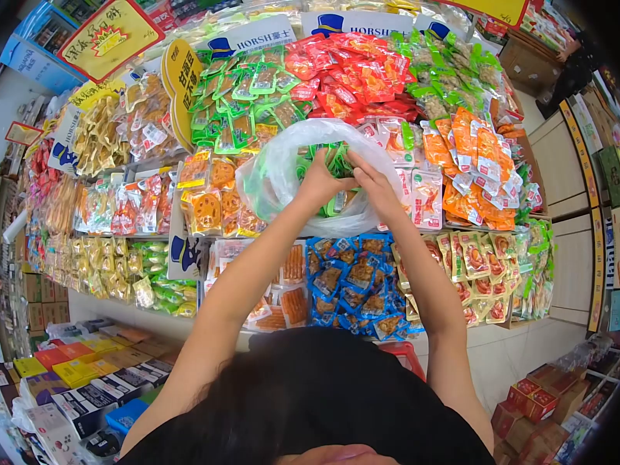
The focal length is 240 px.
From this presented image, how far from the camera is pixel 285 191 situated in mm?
419

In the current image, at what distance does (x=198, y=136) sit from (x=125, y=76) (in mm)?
429

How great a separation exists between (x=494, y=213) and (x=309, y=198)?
446 mm

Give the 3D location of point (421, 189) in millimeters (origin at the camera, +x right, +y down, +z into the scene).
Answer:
(245, -94, 475)

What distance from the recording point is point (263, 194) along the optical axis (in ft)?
1.45

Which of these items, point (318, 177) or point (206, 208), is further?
point (206, 208)

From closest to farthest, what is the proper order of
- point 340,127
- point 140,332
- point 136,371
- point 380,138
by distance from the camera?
1. point 340,127
2. point 380,138
3. point 136,371
4. point 140,332

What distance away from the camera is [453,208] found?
467 millimetres

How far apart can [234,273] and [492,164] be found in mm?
562

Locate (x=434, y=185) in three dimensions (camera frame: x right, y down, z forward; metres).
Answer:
(0.278, -0.104, 0.470)

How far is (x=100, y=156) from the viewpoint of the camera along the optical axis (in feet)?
1.80

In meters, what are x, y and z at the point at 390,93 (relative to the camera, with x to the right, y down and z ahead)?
(0.185, -0.306, 0.442)

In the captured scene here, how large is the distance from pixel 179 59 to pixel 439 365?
31.55 inches

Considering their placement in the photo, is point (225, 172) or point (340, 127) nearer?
point (340, 127)

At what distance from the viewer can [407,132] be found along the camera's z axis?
471 millimetres

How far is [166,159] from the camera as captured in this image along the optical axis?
0.65m

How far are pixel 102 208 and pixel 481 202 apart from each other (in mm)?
1137

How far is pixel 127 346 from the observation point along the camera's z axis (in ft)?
3.90

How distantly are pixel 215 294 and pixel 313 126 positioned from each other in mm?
295

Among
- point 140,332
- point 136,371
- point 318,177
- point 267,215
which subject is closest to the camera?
point 318,177

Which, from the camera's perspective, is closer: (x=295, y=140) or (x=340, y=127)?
(x=340, y=127)

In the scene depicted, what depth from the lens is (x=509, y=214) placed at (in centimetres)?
43.4

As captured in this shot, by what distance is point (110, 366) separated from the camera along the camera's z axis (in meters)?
0.83
